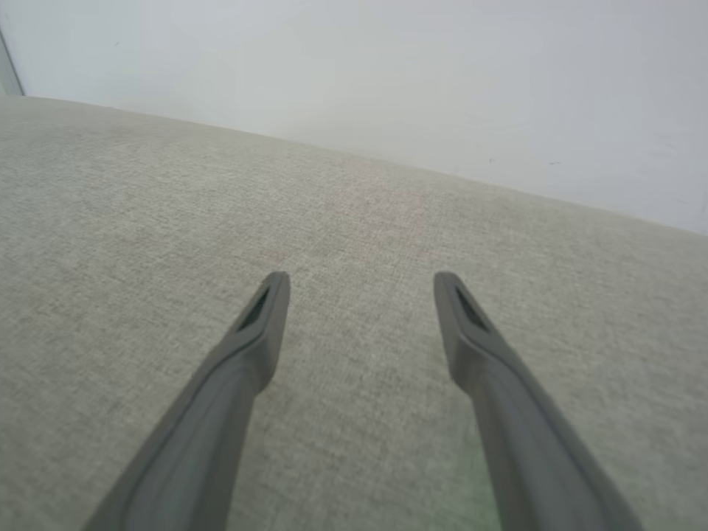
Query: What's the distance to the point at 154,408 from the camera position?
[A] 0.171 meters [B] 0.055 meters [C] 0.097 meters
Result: C
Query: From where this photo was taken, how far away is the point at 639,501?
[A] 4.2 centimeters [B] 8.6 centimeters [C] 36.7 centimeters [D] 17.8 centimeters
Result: B
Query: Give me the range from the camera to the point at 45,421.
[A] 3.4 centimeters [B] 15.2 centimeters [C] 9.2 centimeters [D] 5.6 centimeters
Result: C
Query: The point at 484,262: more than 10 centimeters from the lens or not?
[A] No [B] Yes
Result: B
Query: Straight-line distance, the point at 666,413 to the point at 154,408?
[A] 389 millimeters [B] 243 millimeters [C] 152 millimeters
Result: C
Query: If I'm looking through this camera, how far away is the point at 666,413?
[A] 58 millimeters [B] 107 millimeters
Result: B
